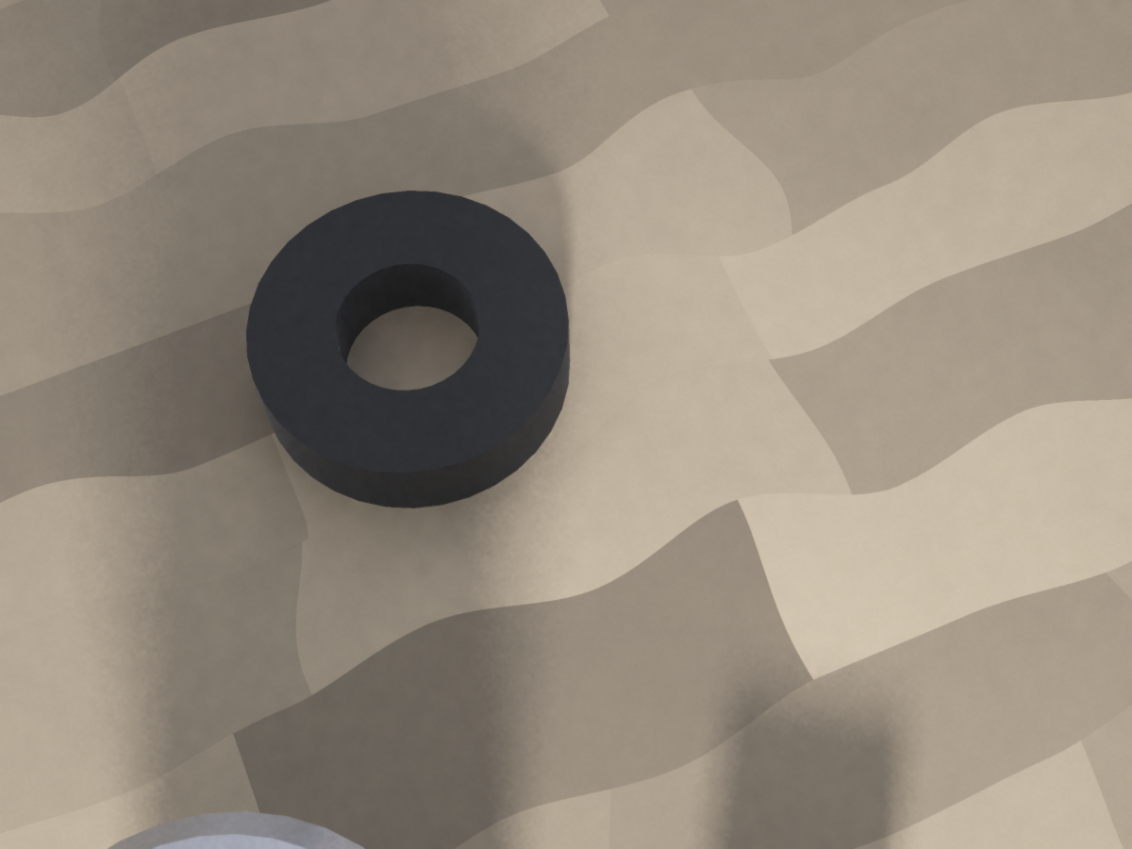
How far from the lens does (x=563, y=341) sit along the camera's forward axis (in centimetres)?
38.0

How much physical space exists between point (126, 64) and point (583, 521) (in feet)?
0.561

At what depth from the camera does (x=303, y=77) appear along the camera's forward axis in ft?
1.433

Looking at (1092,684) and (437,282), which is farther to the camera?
(437,282)

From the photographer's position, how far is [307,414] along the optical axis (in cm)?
37.4

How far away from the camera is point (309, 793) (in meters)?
0.357

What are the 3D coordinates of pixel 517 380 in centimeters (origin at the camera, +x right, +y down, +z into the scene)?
(-1.1, -1.0, 37.6)

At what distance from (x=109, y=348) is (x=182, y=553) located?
56mm

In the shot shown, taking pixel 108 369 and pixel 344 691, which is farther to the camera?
pixel 108 369

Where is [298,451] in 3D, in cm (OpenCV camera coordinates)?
(-5.8, 0.6, 37.9)

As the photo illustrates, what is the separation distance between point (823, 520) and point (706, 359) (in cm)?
4.7

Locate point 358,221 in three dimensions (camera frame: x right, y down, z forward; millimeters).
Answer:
(-47, -46, 395)

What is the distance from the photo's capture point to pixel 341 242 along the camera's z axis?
1.288ft

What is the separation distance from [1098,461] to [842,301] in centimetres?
6.8

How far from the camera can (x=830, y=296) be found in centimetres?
40.6

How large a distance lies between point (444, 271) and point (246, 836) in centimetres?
18.2

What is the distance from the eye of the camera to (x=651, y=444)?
390mm

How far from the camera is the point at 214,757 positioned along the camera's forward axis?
36.0cm

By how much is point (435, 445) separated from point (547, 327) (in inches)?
1.46

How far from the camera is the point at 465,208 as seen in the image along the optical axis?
1.300 ft
